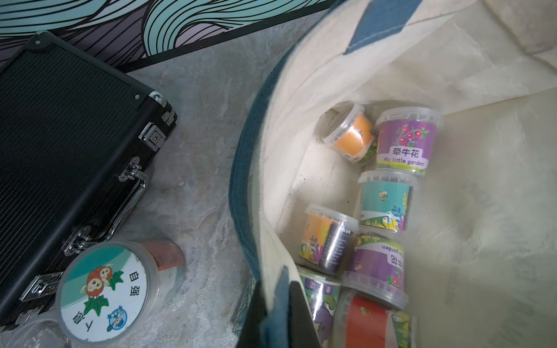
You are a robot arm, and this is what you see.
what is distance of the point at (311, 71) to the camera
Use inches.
3.9 inches.
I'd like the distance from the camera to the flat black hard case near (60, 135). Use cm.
23.9 centimeters.
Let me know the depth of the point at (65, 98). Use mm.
251 millimeters.
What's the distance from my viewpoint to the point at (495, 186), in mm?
202 millimeters.
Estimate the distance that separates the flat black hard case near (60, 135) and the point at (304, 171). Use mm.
315 millimeters.
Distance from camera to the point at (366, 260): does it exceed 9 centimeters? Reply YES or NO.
YES.
